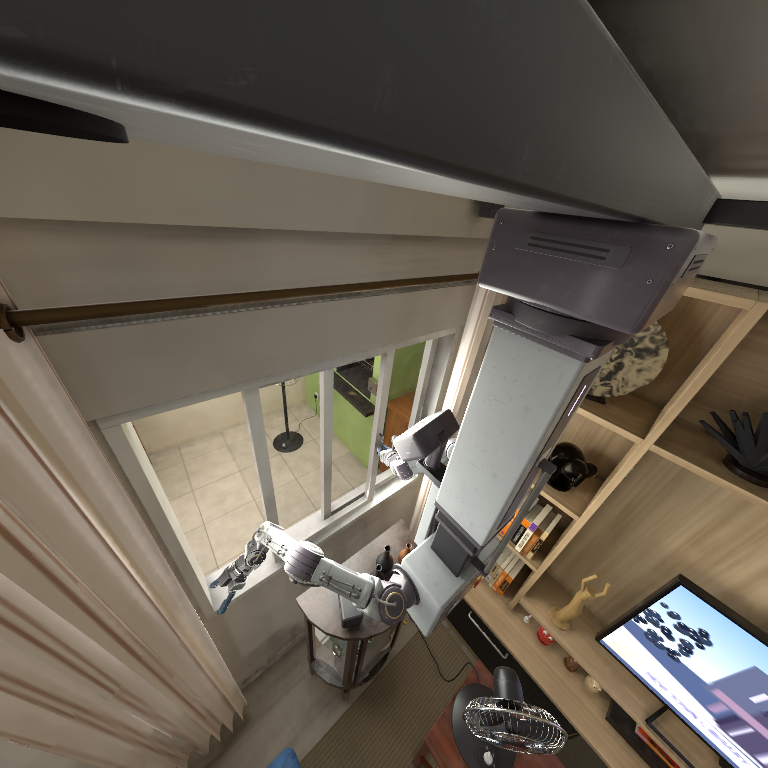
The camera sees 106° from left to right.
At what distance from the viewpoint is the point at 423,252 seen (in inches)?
35.98

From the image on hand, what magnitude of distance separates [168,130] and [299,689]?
7.956 ft

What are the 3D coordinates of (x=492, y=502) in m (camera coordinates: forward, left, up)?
(0.603, -0.229, -0.250)

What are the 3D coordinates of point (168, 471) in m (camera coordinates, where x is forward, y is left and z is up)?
(2.724, 2.053, -0.834)

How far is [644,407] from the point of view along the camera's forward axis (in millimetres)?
1139

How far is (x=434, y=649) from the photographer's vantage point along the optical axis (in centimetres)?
184.3

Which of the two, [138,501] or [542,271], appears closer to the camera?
[542,271]

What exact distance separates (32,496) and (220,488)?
2474 millimetres

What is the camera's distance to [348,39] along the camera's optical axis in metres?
0.074

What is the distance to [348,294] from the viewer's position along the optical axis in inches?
31.84

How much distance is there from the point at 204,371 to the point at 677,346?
1.564 m

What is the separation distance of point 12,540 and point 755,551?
2024 mm

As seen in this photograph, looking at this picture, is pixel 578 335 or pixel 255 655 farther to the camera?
pixel 255 655

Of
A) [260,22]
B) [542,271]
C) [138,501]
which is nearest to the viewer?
[260,22]

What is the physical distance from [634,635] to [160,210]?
6.906 ft

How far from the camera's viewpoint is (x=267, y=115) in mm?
71

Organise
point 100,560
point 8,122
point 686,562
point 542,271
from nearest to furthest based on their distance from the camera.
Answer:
point 8,122 → point 542,271 → point 100,560 → point 686,562

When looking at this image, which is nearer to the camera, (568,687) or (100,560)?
(100,560)

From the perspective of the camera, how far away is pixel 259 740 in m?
1.467

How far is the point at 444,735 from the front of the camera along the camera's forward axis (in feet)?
3.915

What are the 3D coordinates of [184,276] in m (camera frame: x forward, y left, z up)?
(0.550, 0.384, 0.207)

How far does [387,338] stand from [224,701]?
188.1 centimetres

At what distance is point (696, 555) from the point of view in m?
1.126
